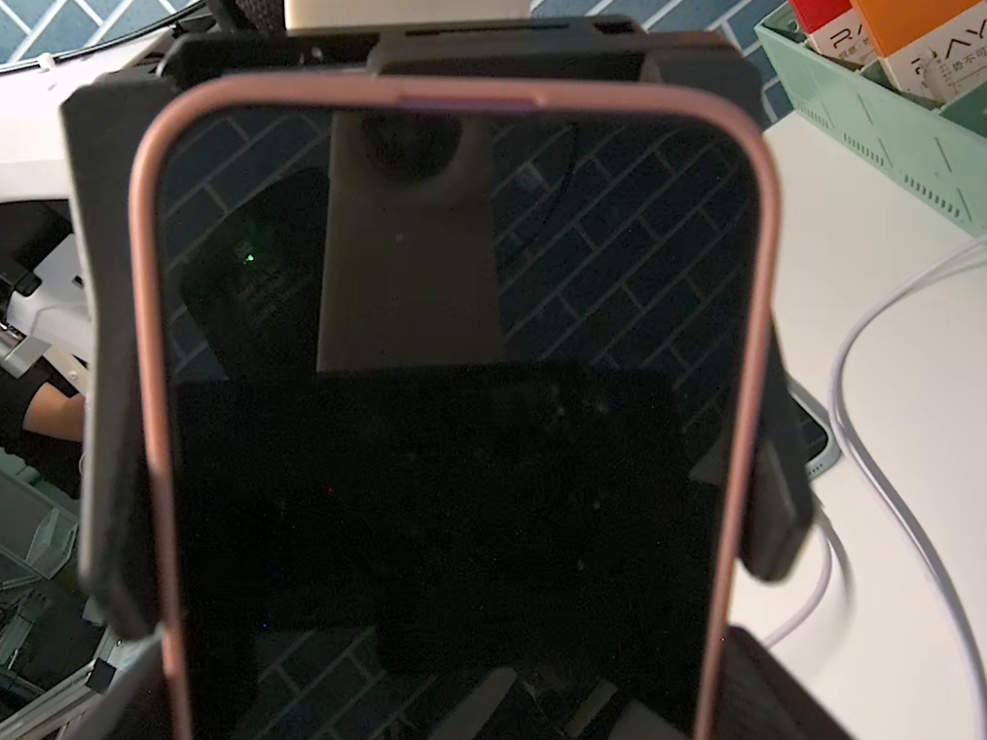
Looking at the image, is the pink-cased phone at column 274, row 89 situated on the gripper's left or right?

left

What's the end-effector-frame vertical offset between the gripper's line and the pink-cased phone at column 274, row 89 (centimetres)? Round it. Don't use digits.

seven centimetres up

